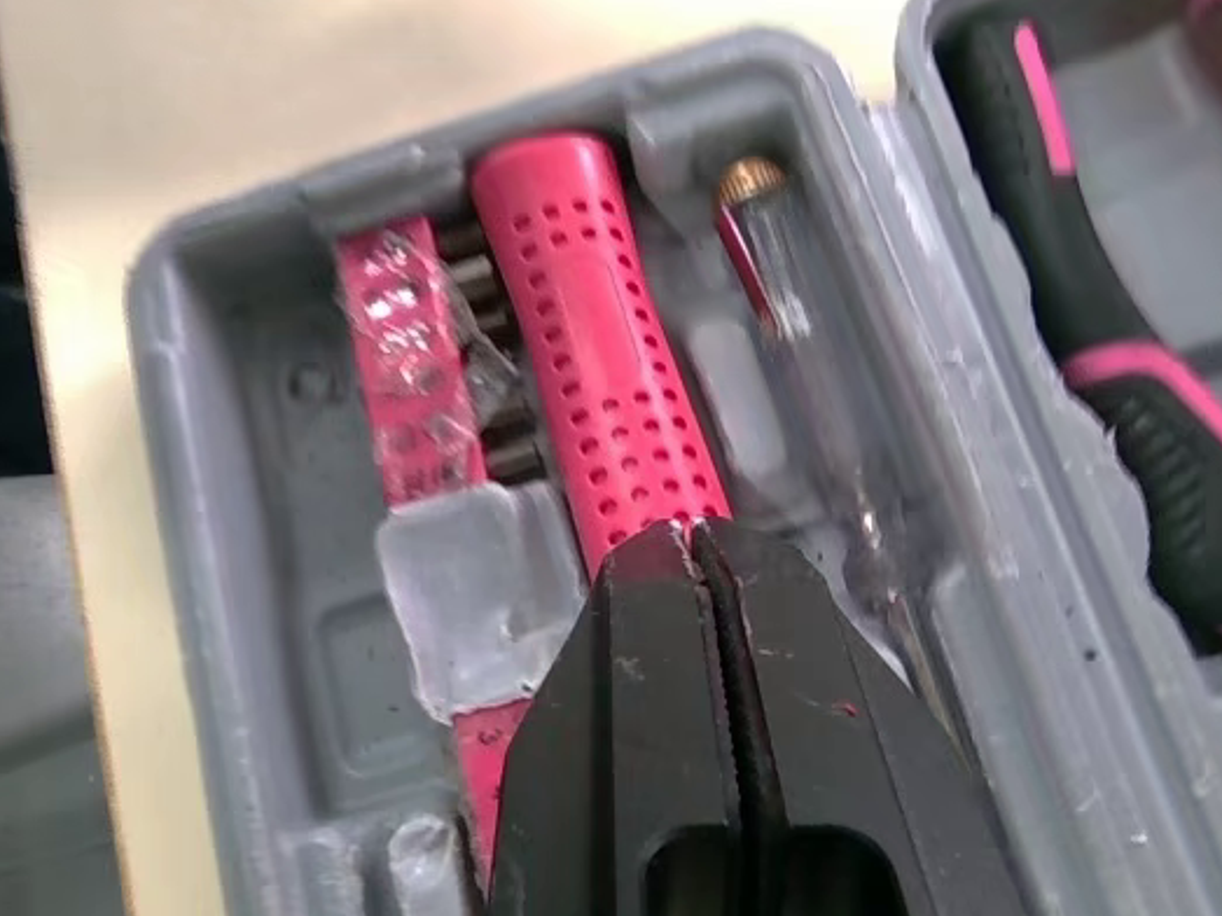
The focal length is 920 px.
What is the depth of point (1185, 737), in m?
0.118
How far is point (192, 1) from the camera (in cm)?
18.1
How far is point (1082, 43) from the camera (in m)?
0.146
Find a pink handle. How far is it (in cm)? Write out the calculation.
Location: (585, 335)
Edges: (534, 366), (660, 324)
Size in the image = sqrt((660 - 534)^2 + (366 - 324)^2) = 133 px
Physical size: about 2.0 cm
Depth = focal length * physical size / size in the image = 920 * 2.0 / 133 = 13.8 cm
